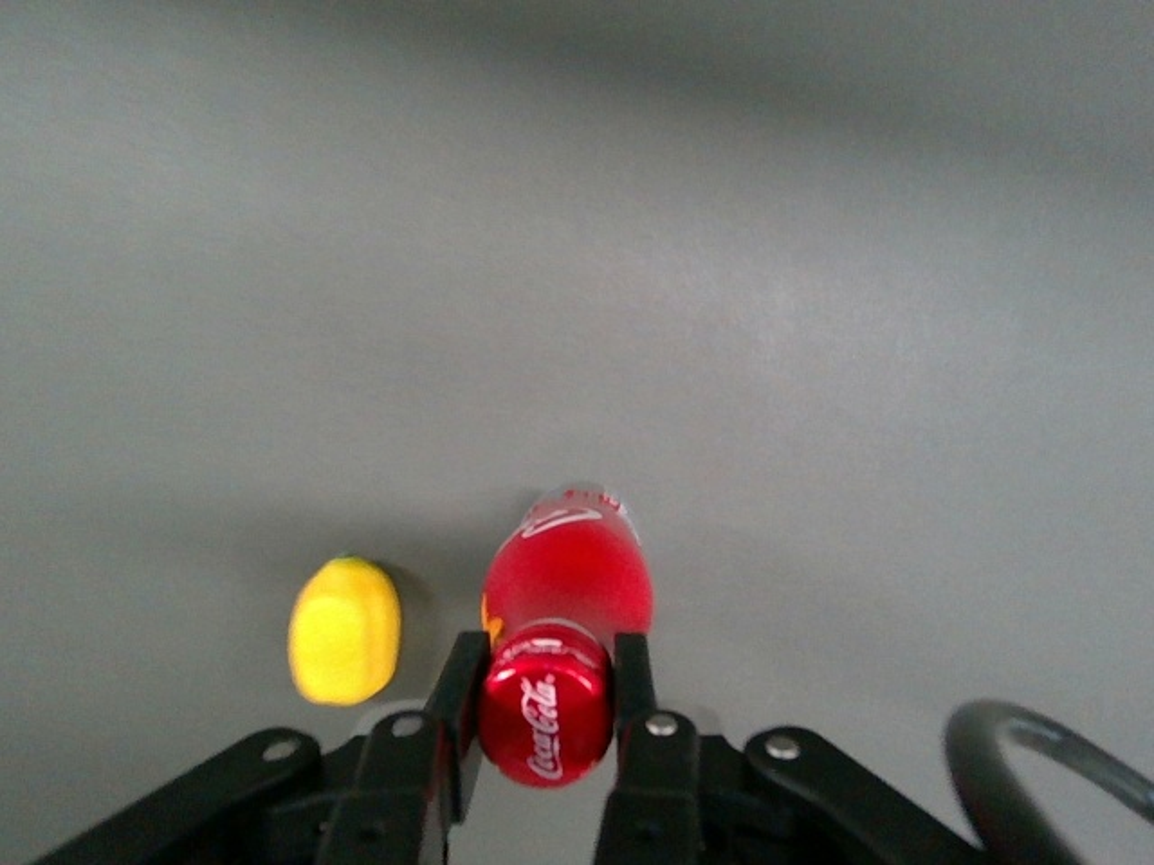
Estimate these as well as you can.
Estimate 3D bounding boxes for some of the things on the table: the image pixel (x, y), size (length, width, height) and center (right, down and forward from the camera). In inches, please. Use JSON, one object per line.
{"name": "yellow plastic object", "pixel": [345, 622], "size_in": [2.8, 2.0, 1.7], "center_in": [-4.7, 4.0, 14.5]}

